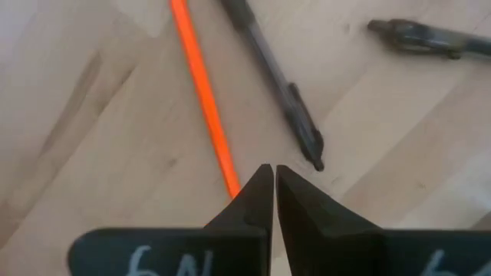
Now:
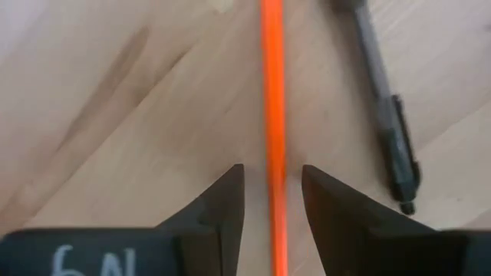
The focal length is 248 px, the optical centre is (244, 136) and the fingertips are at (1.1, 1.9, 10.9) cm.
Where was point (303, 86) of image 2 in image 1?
[226, 86]
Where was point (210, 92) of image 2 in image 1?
[156, 97]
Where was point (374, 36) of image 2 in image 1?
[268, 44]
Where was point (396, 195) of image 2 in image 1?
[307, 156]
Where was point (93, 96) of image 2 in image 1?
[64, 110]
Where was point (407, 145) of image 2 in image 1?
[308, 118]
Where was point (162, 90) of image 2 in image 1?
[119, 100]
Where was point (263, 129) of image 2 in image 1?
[202, 120]
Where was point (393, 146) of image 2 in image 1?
[297, 120]
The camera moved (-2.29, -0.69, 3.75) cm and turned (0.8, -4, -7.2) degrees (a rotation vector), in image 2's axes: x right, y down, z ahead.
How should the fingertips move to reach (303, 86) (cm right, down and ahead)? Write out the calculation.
Match in image 1: (226, 86)
Lens distortion: small
Without the rotation = (226, 86) rotated by (-0.8, 4, 7.2) degrees = (249, 89)
Disparity in x = 249 - 303 = -54 px
Pixels from centre = 249 - 244 = 5 px
Depth = (focal length · move right - pixels from centre · move ahead) / disparity = (248 · (-2.29) - 5 · 3.75) / (-54) = (-567.92 - 18.75) / (-54) = -586.67 / (-54) = 10.9 cm
Right of the camera = (x - centre x) · depth / focal length = (303 - 244) · 10.9 / 248 = 2.6 cm
Down from the camera = (y - centre y) · depth / focal length = (86 - 136) · 10.9 / 248 = -2.2 cm
Offset = (right, down, depth) - fingertips = (2.6, -2.2, 10.9) - (1.1, 1.9, 10.9) = (1.5, -4.1, 0.0) cm
Between the fingers? no
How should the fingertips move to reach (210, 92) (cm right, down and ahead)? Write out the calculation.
Match in image 1: (156, 97)
Lens distortion: small
Without the rotation = (156, 97) rotated by (-0.8, 4, 7.2) degrees = (180, 92)
Disparity in x = 180 - 210 = -30 px
Pixels from centre = 180 - 244 = -64 px
Depth = (focal length · move right - pixels from centre · move ahead) / disparity = (248 · (-2.29) - (-64) · 3.75) / (-30) = (-567.92 - (-240)) / (-30) = -327.92 / (-30) = 10.9 cm
Right of the camera = (x - centre x) · depth / focal length = (210 - 244) · 10.9 / 248 = -1.5 cm
Down from the camera = (y - centre y) · depth / focal length = (92 - 136) · 10.9 / 248 = -1.9 cm
Offset = (right, down, depth) - fingertips = (-1.5, -1.9, 10.9) - (1.1, 1.9, 10.9) = (-2.6, -3.8, 0.0) cm
Between the fingers? no
